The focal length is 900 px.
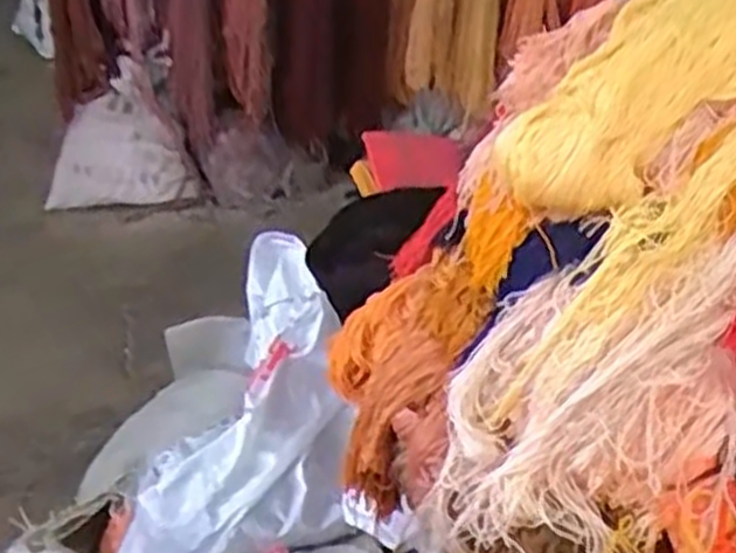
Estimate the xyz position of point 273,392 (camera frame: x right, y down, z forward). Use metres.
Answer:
(-0.126, 0.157, 1.222)

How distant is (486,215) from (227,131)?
2.114m

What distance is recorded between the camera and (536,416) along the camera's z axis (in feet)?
1.916

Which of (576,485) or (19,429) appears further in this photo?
(19,429)

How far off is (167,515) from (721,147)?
2.750 ft

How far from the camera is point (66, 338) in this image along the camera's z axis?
1844mm

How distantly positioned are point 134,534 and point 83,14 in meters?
1.668

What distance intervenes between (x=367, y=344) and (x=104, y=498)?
745mm

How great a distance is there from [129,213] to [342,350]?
205.9 cm

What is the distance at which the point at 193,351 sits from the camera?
174.1cm

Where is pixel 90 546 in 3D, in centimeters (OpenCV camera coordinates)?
(-42.9, 41.9, 140.9)

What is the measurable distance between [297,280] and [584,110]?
2.845 feet

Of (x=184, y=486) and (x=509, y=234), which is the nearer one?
(x=509, y=234)

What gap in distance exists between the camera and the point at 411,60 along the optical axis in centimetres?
266.6

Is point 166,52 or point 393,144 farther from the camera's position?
point 166,52

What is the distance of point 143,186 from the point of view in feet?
9.149

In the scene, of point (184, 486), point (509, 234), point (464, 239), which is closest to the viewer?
point (509, 234)

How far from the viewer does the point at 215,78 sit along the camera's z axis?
2.586 m

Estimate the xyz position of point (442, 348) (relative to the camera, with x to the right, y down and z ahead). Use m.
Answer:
(0.057, 0.056, 0.687)

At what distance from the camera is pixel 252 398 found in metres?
1.222

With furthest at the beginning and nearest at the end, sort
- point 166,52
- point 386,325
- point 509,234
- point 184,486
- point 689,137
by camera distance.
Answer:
point 166,52, point 184,486, point 386,325, point 509,234, point 689,137

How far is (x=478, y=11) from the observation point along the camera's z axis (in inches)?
98.46

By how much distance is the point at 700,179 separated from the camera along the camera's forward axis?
0.553m
